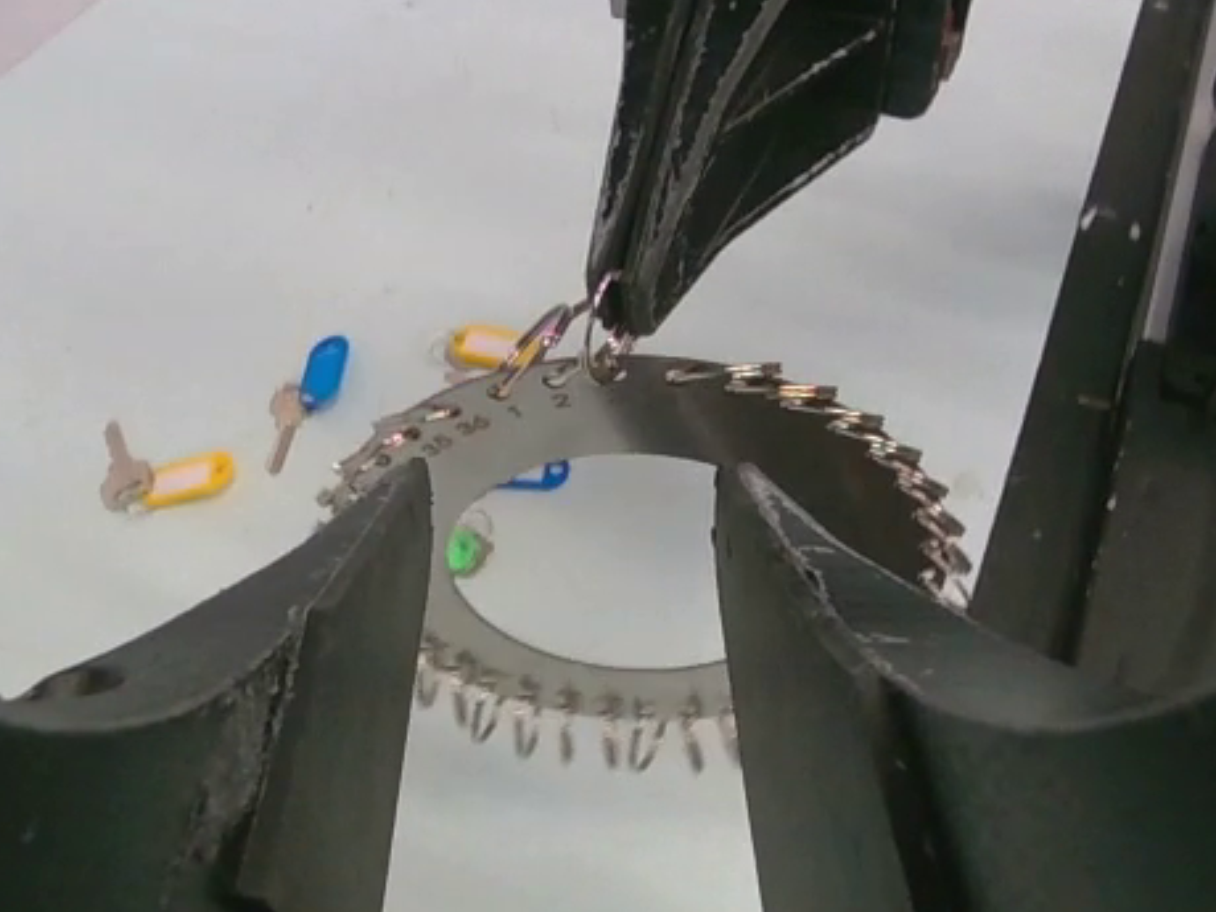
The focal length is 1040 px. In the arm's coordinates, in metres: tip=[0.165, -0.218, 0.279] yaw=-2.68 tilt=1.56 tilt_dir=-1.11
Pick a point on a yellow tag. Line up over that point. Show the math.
Yellow tag: pixel (191, 477)
Spot straight below the gripper: (649, 899)
Offset right in the picture ≈ -0.206 m
Offset up in the picture ≈ 0.182 m
Picture right, in the arm's axes = (cos(yaw), sin(yaw)) = (cos(-2.68), sin(-2.68)) = (-0.895, -0.445)
Picture up, in the arm's axes = (-sin(yaw), cos(yaw)) = (0.445, -0.895)
Move = offset right · picture right + offset up · picture up = -0.206 · (-0.895, -0.445) + 0.182 · (0.445, -0.895) = (0.265, -0.071) m
Goal = tip + move = (0.165, -0.218) + (0.265, -0.071) = (0.430, -0.289) m
Length of the move = √(0.265² + (-0.071)²) = 0.274 m
Lined up to begin with (within 0.02 m)? 0.274 ≥ 0.02, so no
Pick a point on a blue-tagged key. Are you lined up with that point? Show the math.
Blue-tagged key: pixel (326, 363)
Spot straight below the gripper: (649, 899)
Offset right in the picture ≈ -0.151 m
Offset up in the picture ≈ 0.245 m
Picture right, in the arm's axes = (cos(yaw), sin(yaw)) = (cos(-2.68), sin(-2.68)) = (-0.895, -0.445)
Picture up, in the arm's axes = (-sin(yaw), cos(yaw)) = (0.445, -0.895)
Move = offset right · picture right + offset up · picture up = -0.151 · (-0.895, -0.445) + 0.245 · (0.445, -0.895) = (0.244, -0.152) m
Goal = tip + move = (0.165, -0.218) + (0.244, -0.152) = (0.409, -0.370) m
Length of the move = √(0.244² + (-0.152)²) = 0.287 m
Lined up (within 0.02 m)? 0.287 ≥ 0.02, so no
